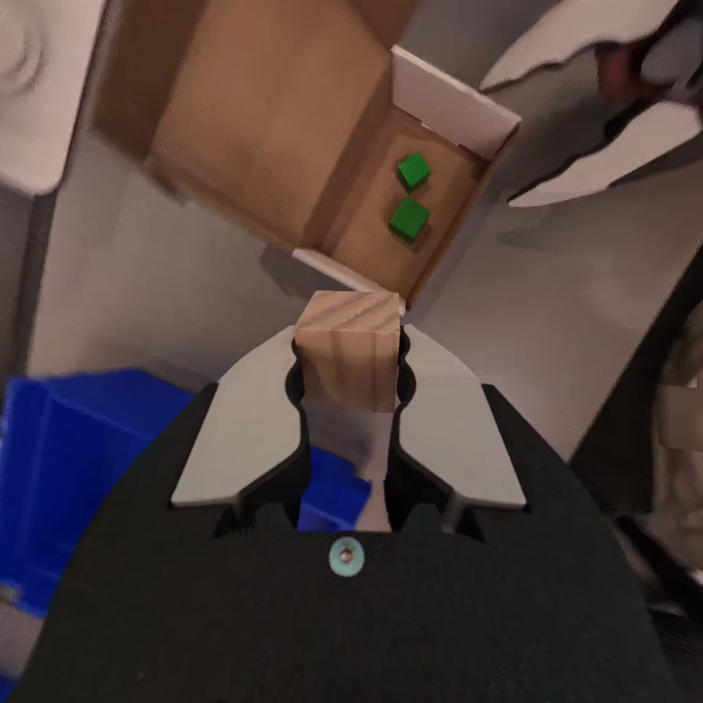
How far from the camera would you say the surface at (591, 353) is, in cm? 27.2 cm.
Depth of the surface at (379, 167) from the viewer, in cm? 26.6 cm.
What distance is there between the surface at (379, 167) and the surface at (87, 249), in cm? 31.0 cm.
